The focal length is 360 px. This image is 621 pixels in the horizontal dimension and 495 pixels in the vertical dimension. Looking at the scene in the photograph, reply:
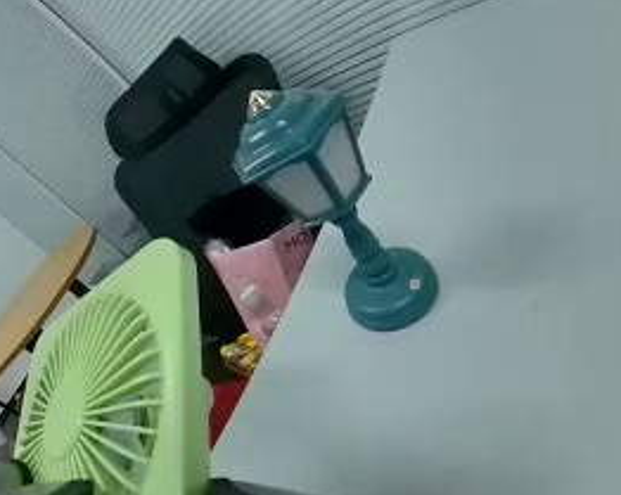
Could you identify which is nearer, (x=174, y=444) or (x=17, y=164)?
(x=174, y=444)

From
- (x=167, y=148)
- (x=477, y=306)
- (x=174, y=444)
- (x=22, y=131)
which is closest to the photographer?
(x=174, y=444)

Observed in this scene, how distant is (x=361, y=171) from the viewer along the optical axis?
0.238 meters

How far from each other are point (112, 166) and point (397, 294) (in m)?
1.416

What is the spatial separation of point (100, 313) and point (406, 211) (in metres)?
0.318

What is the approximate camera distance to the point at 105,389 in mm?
104

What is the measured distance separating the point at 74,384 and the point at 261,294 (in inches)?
21.35

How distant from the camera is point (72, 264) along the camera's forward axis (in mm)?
1101

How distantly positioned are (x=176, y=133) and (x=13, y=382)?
109.84 inches

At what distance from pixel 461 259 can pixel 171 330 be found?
25.9 cm

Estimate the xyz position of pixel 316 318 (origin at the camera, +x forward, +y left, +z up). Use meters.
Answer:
(0.339, -0.007, -0.064)

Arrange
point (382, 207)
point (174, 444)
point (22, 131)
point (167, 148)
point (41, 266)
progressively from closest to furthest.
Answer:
point (174, 444) < point (382, 207) < point (167, 148) < point (22, 131) < point (41, 266)

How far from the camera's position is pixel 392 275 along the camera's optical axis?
0.292m

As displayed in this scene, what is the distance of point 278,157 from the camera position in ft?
0.655

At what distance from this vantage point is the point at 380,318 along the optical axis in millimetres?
289

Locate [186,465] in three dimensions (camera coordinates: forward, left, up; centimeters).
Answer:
(8.9, 3.2, -6.4)

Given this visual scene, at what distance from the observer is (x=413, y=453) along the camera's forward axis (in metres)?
0.216

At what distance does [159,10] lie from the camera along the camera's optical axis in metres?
0.797

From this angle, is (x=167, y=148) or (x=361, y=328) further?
(x=167, y=148)

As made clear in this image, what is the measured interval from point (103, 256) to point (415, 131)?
2183 mm

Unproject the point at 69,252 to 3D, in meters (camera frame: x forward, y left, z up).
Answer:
(1.264, 0.976, 0.008)

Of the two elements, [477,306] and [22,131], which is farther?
[22,131]

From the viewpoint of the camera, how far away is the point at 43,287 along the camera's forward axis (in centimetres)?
114.1
